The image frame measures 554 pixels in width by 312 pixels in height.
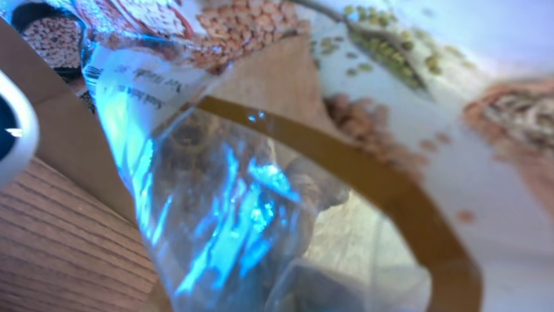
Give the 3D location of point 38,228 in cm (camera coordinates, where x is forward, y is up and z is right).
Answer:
(18.0, -4.7, -15.4)

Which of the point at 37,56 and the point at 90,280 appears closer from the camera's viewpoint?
the point at 37,56

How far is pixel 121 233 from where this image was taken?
240 mm

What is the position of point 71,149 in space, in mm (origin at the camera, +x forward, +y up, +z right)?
(208, 5, -154)

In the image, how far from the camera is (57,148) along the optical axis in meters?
0.203

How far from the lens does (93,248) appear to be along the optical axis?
0.693 ft

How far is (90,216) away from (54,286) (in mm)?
54

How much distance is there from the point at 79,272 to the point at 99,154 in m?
0.087

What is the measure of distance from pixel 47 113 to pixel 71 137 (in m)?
0.024

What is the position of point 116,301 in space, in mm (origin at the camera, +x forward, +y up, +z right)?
(214, -112, -123)

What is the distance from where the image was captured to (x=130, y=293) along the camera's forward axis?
0.228m

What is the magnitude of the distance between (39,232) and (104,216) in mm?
52

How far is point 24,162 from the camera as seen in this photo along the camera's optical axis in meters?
0.107

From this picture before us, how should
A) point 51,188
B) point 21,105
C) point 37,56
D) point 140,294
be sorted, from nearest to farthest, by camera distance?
point 21,105, point 37,56, point 51,188, point 140,294

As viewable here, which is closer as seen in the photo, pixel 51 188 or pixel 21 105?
pixel 21 105

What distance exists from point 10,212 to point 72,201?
0.041m

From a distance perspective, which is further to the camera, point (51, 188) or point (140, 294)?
point (140, 294)

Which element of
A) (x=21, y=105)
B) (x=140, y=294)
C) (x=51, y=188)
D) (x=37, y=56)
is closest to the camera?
(x=21, y=105)

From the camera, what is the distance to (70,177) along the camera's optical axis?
0.693ft

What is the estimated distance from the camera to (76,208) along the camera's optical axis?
208 millimetres

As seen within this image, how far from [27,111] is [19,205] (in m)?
0.103

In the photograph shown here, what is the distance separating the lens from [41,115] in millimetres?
184

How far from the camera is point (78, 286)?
0.626 feet
